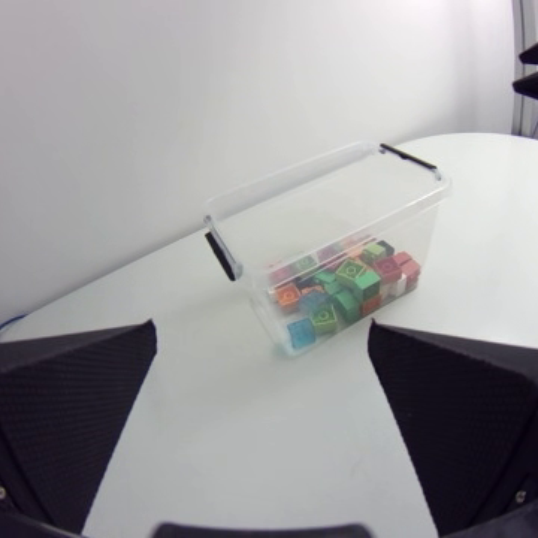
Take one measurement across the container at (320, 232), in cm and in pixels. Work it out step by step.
Actual span ≈ 23.0 cm
Edges: (303, 163), (380, 307)
Apparent span = √((380 - 303)² + (307 - 163)²) = 163 px
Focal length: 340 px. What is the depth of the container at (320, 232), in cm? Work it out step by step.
Distance = focal length × actual span / apparent span = 340 × 23.0 / 163 = 48.0 cm
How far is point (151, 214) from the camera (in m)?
0.680
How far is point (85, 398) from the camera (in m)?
0.063
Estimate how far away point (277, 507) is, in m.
0.274
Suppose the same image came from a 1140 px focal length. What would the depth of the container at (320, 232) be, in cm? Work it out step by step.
Distance = focal length × actual span / apparent span = 1140 × 23.0 / 163 = 160.9 cm
